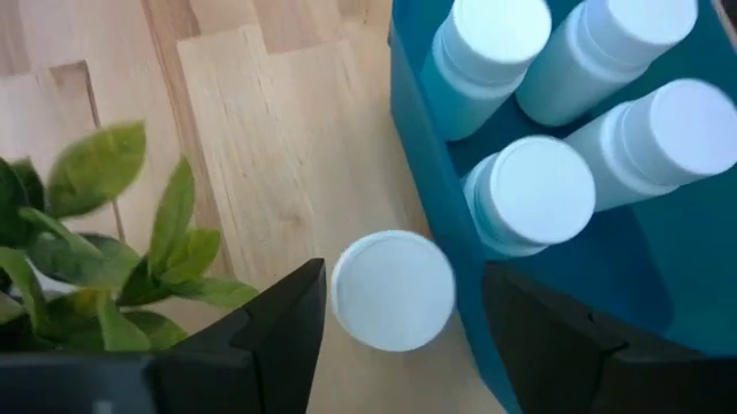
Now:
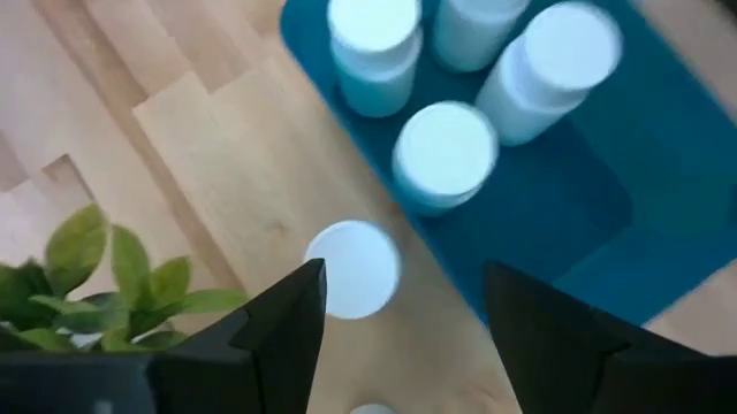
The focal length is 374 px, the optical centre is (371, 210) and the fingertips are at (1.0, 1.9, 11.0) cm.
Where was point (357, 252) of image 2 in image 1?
[410, 271]
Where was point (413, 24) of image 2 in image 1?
[541, 47]
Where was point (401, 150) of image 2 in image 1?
[490, 177]
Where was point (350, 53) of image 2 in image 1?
[458, 54]
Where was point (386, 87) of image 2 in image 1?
[471, 106]
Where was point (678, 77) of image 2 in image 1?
out of view
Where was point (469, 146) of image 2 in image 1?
[569, 196]
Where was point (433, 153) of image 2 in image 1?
[527, 191]
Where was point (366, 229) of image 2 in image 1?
[427, 246]
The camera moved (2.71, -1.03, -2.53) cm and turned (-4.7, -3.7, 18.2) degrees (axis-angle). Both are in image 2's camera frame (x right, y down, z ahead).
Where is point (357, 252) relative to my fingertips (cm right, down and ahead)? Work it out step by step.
Match in image 1: (410, 271)
Lens distortion: small
Without the rotation = (410, 271) rotated by (4.7, 3.7, -18.2) degrees = (446, 222)
Disparity in x = 446 - 357 = 89 px
Pixels from centre = 446 - 371 = 75 px
Depth = (focal length * move right - pixels from centre * move ahead) / disparity = (374 * 2.71 - 75 * (-2.53)) / 89 = (1013.54 - (-189.75)) / 89 = 1203.29 / 89 = 13.5 cm
Right of the camera = (x - centre x) * depth / focal length = (357 - 371) * 13.5 / 374 = -0.5 cm
Down from the camera = (y - centre y) * depth / focal length = (252 - 210) * 13.5 / 374 = 1.5 cm
From the fingertips = (right, down, depth) - fingertips = (-0.5, 1.5, 13.5) - (1.0, 1.9, 11.0) = (-1.5, -0.4, 2.5) cm
Between the fingers? no
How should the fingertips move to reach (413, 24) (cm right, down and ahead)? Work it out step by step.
Match in image 1: (541, 47)
Lens distortion: small
Without the rotation = (541, 47) rotated by (4.7, 3.7, -18.2) degrees = (510, -49)
Disparity in x = 510 - 413 = 97 px
Pixels from centre = 510 - 371 = 139 px
Depth = (focal length * move right - pixels from centre * move ahead) / disparity = (374 * 2.71 - 139 * (-2.53)) / 97 = (1013.54 - (-351.67)) / 97 = 1365.21 / 97 = 14.1 cm
Right of the camera = (x - centre x) * depth / focal length = (413 - 371) * 14.1 / 374 = 1.6 cm
Down from the camera = (y - centre y) * depth / focal length = (24 - 210) * 14.1 / 374 = -7.0 cm
From the fingertips = (right, down, depth) - fingertips = (1.6, -7.0, 14.1) - (1.0, 1.9, 11.0) = (0.6, -8.9, 3.1) cm
Between the fingers? no
